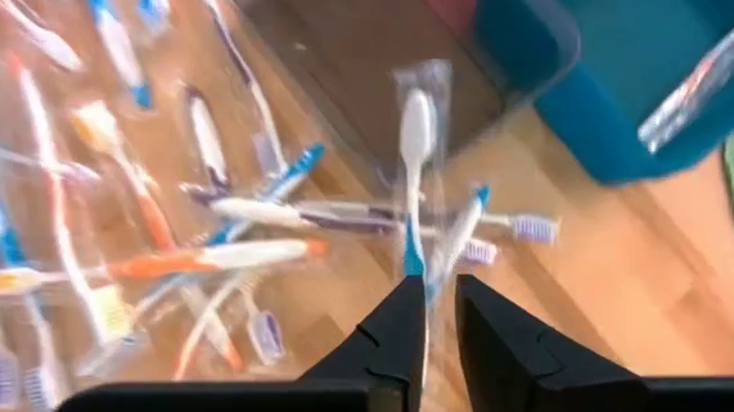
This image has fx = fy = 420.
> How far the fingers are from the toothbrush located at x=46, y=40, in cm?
About 30.7 cm from the toothbrush located at x=46, y=40.
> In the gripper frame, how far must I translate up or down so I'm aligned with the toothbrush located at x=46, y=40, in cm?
You'd move 7.2 cm up.
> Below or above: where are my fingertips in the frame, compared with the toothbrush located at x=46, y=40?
In the frame, the fingertips are below the toothbrush located at x=46, y=40.
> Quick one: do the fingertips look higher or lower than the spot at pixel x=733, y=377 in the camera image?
In the camera image, the fingertips appear higher than the spot at pixel x=733, y=377.
